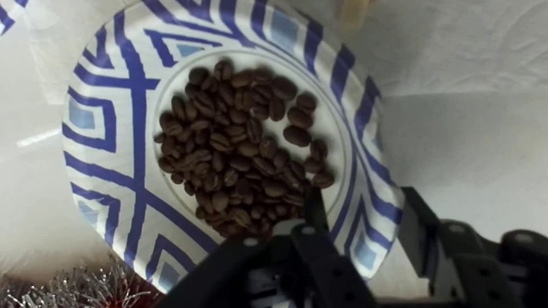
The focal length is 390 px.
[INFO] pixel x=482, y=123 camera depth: 6.1 inches
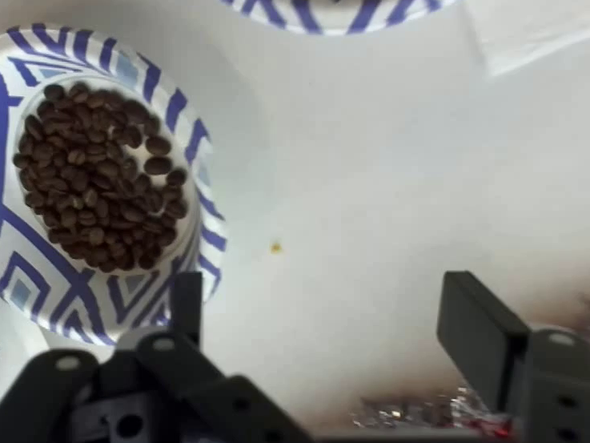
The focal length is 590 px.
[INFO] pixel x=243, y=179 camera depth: 10.5 inches
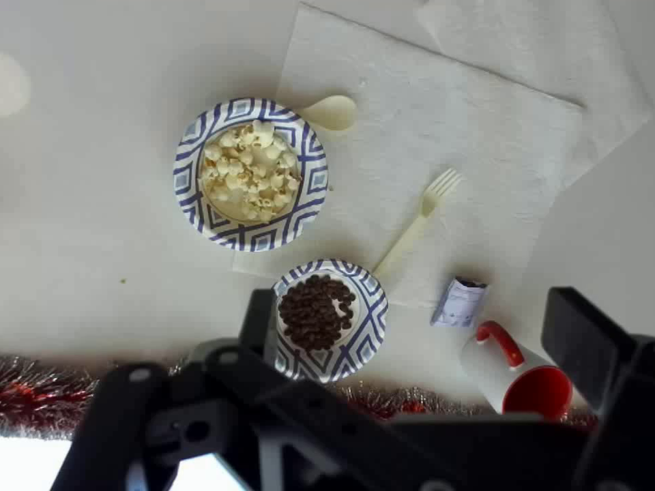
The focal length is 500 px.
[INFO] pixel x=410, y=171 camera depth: 22.1 inches
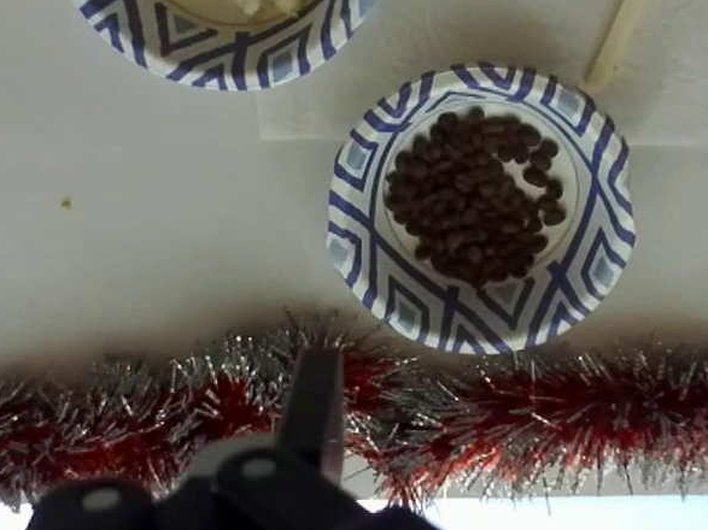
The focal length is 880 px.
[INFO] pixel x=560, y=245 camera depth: 18.3 inches
